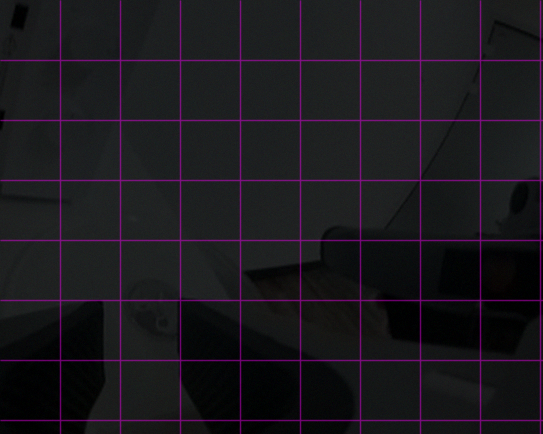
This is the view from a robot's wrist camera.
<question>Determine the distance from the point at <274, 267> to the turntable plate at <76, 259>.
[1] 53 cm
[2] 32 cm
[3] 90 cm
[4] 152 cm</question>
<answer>[4]</answer>
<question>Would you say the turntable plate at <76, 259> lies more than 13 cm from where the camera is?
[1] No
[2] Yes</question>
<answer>[2]</answer>
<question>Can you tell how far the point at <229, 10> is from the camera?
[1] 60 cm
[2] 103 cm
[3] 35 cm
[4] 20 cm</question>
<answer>[1]</answer>
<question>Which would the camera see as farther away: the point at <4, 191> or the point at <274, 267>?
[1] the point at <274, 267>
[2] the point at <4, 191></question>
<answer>[1]</answer>
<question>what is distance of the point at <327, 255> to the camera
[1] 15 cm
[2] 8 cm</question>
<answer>[1]</answer>
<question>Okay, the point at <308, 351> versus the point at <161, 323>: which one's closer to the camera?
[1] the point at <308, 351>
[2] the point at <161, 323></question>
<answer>[1]</answer>
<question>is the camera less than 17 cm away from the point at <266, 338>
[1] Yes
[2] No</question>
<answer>[1]</answer>
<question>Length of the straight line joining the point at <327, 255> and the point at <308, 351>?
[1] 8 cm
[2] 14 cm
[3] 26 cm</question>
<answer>[1]</answer>
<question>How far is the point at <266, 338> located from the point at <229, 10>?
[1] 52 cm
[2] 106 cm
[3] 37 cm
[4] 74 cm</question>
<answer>[4]</answer>
